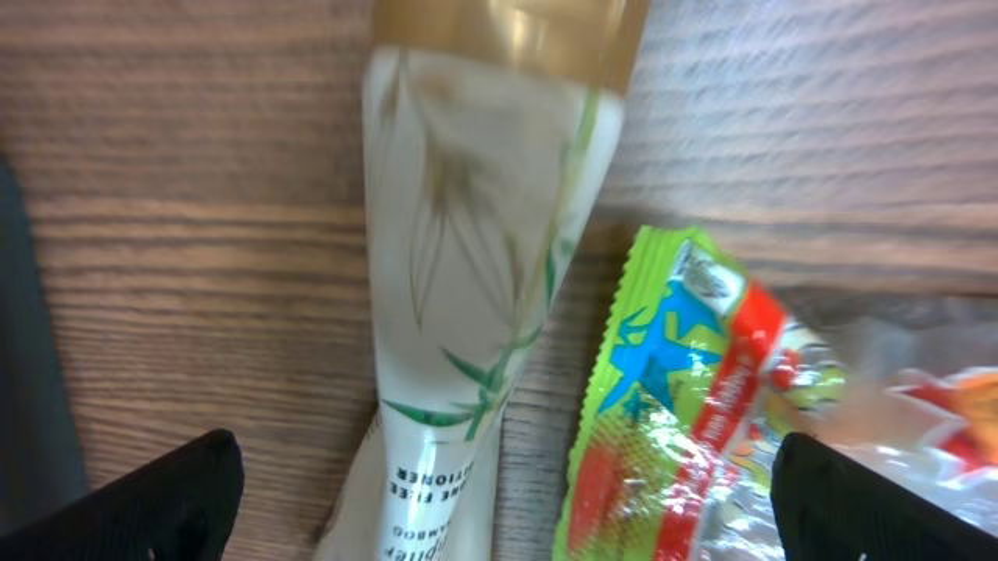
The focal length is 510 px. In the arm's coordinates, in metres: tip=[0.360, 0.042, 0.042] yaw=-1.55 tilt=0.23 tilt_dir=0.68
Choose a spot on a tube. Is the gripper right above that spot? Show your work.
Tube: pixel (501, 72)
Spot straight below the gripper: (523, 359)
Gap right in the image: about 0.001 m
Gap up in the image: about 0.068 m
Image right, in the arm's axes = (cos(yaw), sin(yaw)) = (cos(-1.55), sin(-1.55)) = (0.021, -1.000)
Image up, in the arm's axes = (-sin(yaw), cos(yaw)) = (1.000, 0.021)
Move = gap right * image right + gap up * image up = 0.001 * (0.021, -1.000) + 0.068 * (1.000, 0.021) = (0.068, 0.000) m
Goal = tip + move = (0.360, 0.042) + (0.068, 0.000) = (0.428, 0.042) m
Length of the move = sqrt(0.068^2 + 0.000^2) = 0.068 m
Lined up (within 0.02 m)? 0.068 >= 0.02, so no
